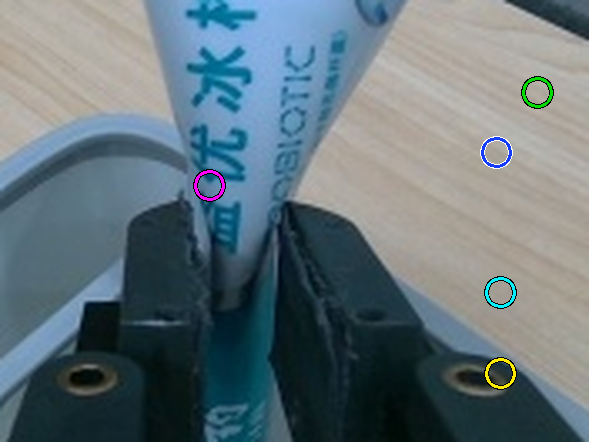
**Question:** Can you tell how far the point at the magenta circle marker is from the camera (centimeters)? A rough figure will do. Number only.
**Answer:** 8

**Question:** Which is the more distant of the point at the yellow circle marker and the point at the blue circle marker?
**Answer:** point at the blue circle marker

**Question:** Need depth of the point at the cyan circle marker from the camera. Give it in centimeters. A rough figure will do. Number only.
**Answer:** 27

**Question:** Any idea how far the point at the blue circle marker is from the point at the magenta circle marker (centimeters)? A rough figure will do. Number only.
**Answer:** 25

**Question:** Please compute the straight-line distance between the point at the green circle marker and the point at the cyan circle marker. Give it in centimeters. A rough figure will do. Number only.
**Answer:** 10

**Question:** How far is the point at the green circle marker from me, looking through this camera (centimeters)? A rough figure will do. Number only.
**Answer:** 33

